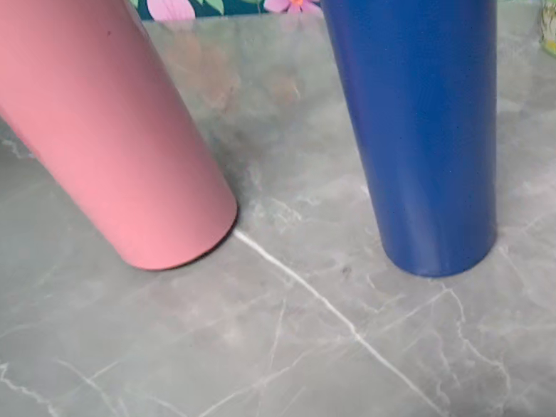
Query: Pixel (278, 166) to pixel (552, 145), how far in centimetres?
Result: 18.0
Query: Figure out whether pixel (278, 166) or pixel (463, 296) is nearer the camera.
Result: pixel (463, 296)
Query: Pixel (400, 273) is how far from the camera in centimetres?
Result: 24.7
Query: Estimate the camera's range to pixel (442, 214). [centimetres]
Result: 20.8
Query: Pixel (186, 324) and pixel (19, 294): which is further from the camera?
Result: pixel (19, 294)
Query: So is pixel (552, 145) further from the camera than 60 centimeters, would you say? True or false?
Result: false
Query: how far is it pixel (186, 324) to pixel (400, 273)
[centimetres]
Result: 10.9
